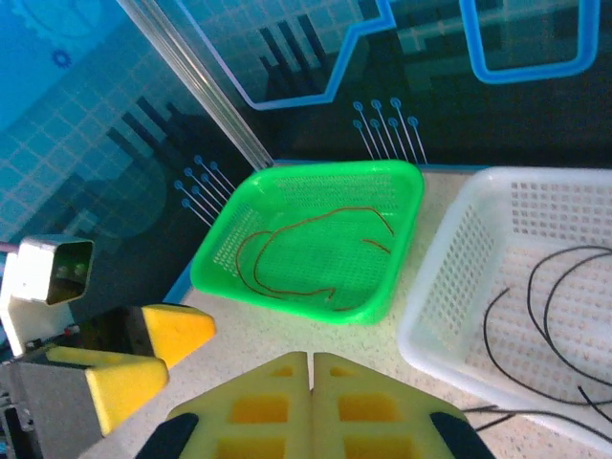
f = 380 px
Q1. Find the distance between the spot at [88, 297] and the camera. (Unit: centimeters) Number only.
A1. 69.9

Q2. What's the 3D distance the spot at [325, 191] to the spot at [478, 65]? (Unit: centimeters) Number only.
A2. 30.3

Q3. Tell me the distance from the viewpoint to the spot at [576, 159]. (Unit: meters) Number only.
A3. 0.525

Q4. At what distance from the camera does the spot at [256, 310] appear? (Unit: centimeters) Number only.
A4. 65.0

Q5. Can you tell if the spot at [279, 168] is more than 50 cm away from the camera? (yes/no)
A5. yes

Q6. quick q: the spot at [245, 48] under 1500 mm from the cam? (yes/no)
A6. yes

